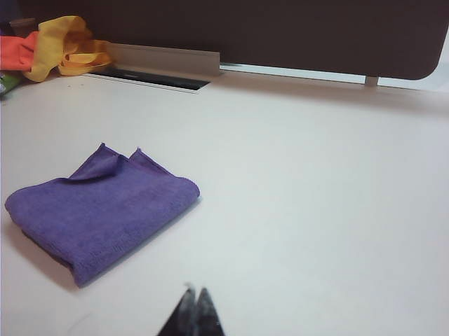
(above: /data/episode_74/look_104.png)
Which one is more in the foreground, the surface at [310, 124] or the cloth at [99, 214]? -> The cloth at [99, 214].
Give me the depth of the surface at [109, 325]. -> 25.0 cm.
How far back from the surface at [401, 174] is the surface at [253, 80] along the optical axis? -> 31.9 cm.
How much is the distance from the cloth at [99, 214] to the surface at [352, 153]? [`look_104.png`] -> 32.3 cm.
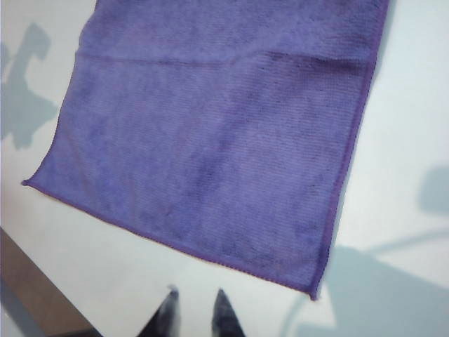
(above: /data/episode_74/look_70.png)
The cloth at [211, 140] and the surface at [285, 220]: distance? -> 8.5 cm.
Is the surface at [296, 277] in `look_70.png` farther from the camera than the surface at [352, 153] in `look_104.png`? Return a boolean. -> False
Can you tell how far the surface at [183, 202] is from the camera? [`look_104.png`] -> 34.4 cm.
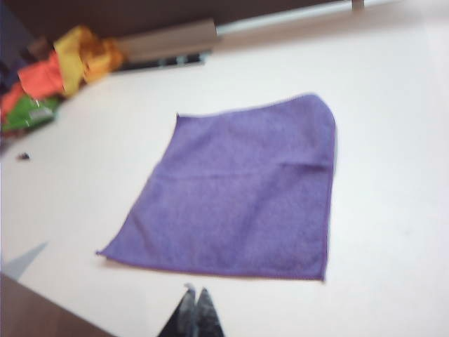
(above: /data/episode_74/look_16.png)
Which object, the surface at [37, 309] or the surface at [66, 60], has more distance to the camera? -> The surface at [66, 60].
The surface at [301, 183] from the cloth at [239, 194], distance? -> 8.3 cm.
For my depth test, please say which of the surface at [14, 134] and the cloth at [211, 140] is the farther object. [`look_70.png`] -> The surface at [14, 134].
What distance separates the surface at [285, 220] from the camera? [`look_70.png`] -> 20.7 cm.
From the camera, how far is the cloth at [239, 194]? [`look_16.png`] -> 42.7 cm.
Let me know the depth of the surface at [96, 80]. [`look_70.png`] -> 31.2 cm.
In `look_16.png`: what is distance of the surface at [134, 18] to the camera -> 87.2 cm.
